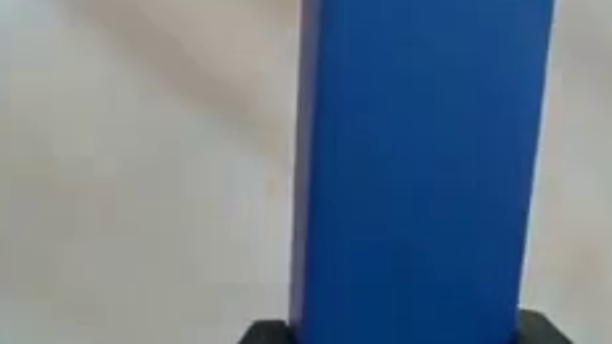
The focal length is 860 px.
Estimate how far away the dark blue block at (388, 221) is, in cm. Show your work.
Actual size ≈ 2.4 cm
Edge pixels: (298, 216), (525, 229)
Size in pixels = √((525 − 298)² + (229 − 216)²) = 227 px
Depth = focal length × actual size / size in pixels = 860 × 2.4 / 227 = 9.1 cm
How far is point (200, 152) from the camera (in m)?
0.184
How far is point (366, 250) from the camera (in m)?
0.090
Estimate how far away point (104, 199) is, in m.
0.179
